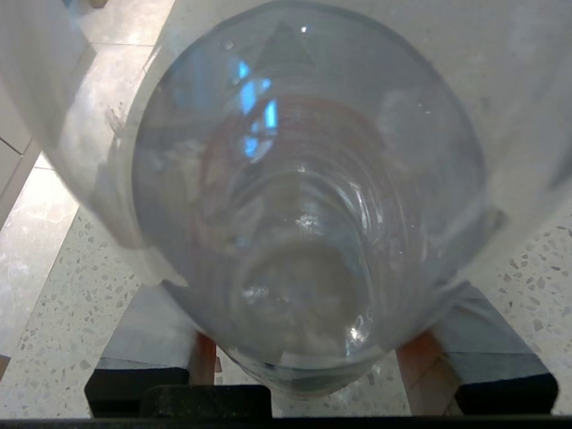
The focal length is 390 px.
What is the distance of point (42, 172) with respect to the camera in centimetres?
126.2

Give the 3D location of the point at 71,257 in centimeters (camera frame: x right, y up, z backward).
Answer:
(-11.8, -2.4, -20.4)

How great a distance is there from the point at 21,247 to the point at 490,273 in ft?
4.438

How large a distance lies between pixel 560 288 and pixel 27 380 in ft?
0.814

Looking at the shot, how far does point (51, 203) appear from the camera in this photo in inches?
47.65

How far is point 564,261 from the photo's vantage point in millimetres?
169

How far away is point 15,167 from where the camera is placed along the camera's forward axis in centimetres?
123.9

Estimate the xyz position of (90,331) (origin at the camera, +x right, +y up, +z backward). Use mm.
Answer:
(-99, -59, -187)

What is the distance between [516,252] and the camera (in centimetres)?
17.4

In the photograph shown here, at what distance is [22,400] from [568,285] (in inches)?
10.00

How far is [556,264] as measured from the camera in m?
0.169

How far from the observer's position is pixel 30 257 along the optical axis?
1142 millimetres

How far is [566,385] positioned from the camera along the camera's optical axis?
15.2cm

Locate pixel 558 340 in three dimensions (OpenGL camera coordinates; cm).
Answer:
(10.7, -5.0, -15.8)

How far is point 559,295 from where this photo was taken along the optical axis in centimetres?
16.4
